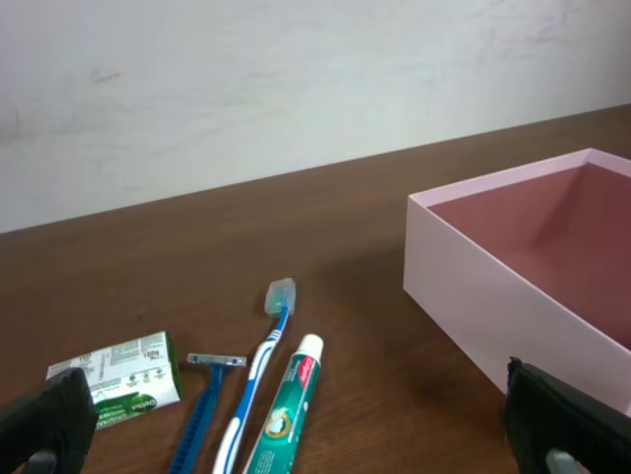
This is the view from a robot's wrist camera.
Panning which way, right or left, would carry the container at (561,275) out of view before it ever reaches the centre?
left
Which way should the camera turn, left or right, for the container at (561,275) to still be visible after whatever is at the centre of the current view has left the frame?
right
